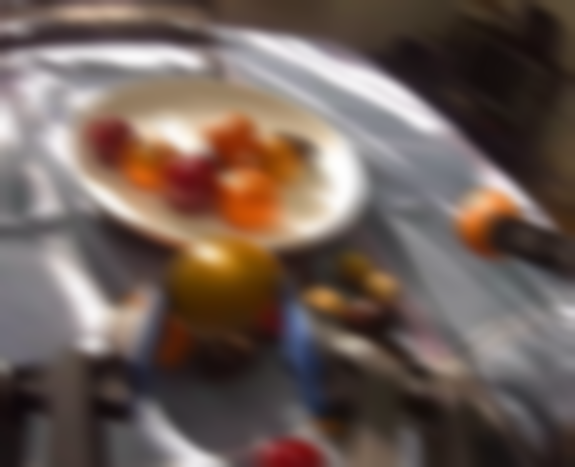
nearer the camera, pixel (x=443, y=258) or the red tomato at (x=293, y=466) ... The red tomato at (x=293, y=466).
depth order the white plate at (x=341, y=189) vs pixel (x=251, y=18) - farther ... Pixel (x=251, y=18).
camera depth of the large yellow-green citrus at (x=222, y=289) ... 108 mm.
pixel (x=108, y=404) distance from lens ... 61 mm.
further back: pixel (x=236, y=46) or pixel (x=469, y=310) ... Pixel (x=236, y=46).
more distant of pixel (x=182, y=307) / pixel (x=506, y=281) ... Pixel (x=506, y=281).
